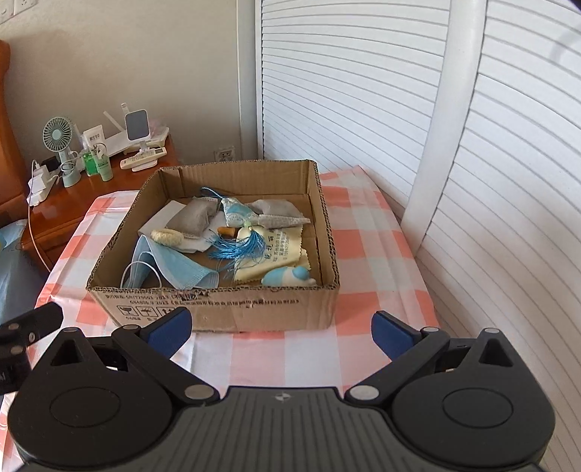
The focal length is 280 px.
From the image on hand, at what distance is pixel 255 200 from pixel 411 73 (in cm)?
31.8

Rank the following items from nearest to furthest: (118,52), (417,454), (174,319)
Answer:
(417,454) → (174,319) → (118,52)

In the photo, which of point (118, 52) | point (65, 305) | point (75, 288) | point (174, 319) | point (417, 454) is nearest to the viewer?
point (417, 454)

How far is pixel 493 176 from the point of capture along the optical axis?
26.1cm

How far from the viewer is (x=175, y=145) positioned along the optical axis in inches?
37.15

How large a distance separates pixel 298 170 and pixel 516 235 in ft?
1.078

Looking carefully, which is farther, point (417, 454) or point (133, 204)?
point (133, 204)

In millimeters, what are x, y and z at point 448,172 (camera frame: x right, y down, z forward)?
(209, -86, 322)

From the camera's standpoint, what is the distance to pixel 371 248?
0.382 m

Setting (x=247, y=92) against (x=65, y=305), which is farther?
(x=247, y=92)

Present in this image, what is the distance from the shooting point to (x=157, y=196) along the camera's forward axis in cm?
40.7

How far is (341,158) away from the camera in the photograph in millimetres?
608

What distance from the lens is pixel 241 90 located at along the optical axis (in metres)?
0.908

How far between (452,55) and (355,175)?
0.314 metres

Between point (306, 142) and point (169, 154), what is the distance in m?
0.389

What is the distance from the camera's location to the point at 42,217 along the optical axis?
20.57 inches

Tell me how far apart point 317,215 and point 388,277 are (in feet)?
0.406

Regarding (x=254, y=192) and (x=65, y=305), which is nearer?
(x=65, y=305)

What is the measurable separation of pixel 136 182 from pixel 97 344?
664mm

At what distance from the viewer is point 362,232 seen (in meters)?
0.406

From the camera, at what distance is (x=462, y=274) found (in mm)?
343

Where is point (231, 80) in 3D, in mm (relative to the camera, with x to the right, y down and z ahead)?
(-208, -562, 878)

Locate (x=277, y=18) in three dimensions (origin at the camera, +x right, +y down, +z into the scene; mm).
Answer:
(-33, -631, 631)
